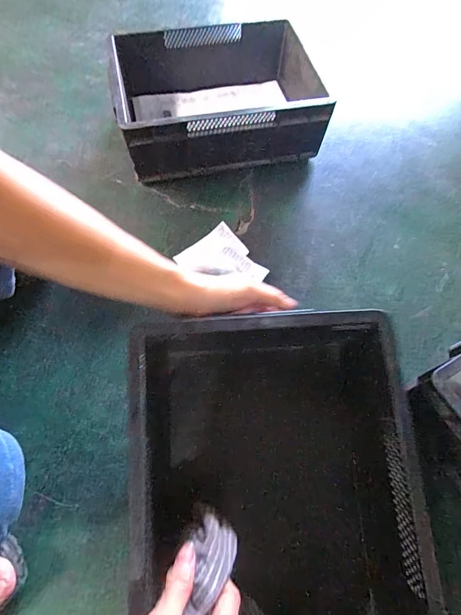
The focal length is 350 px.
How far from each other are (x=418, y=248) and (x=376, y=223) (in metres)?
0.078

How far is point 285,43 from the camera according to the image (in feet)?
2.034

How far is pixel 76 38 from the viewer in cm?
77.0

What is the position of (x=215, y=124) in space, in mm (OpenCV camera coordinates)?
(-23, -281, 534)

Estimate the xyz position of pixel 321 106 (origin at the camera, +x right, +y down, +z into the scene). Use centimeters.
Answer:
(14.0, -31.1, 53.9)

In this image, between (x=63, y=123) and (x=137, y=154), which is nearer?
(x=137, y=154)

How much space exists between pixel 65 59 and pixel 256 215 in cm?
59.3

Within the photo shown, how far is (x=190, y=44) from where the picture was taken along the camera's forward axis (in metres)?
0.633

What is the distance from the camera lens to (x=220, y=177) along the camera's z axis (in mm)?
610

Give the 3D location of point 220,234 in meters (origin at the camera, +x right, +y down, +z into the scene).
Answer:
(-0.016, -0.114, 0.549)

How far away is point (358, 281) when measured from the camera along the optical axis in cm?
53.7

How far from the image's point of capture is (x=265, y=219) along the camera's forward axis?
1.921ft

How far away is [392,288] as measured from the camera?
534 millimetres

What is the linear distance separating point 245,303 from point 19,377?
350 mm

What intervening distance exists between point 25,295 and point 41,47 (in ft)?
2.106

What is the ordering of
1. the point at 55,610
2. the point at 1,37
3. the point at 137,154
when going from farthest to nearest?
the point at 1,37
the point at 137,154
the point at 55,610

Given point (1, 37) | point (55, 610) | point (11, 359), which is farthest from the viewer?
point (1, 37)

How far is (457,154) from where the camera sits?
65.4 centimetres

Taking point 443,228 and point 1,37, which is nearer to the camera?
point 443,228

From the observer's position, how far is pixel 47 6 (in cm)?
82.0

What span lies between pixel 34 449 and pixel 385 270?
21.74 inches

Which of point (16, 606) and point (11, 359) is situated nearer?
point (16, 606)

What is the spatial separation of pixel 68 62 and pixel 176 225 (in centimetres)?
49.6
